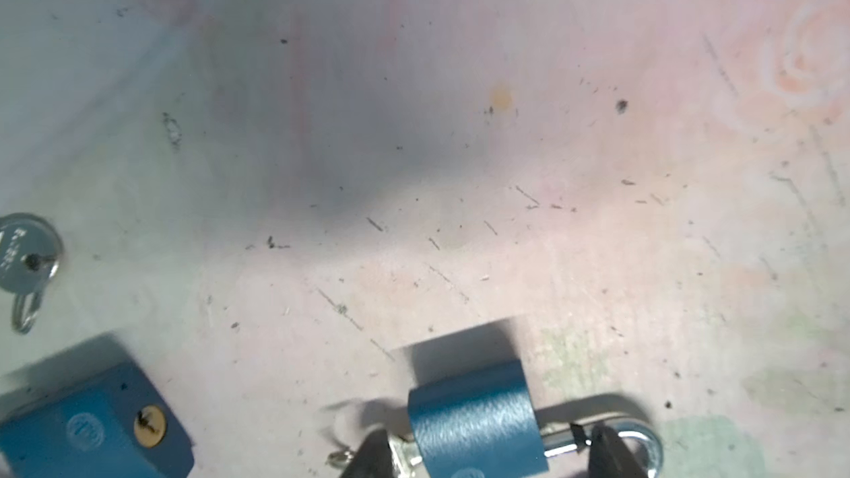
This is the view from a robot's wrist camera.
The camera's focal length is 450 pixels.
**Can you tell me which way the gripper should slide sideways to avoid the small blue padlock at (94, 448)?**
Right

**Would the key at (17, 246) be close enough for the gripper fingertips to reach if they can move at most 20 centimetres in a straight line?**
Yes

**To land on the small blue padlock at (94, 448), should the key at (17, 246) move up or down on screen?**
Down

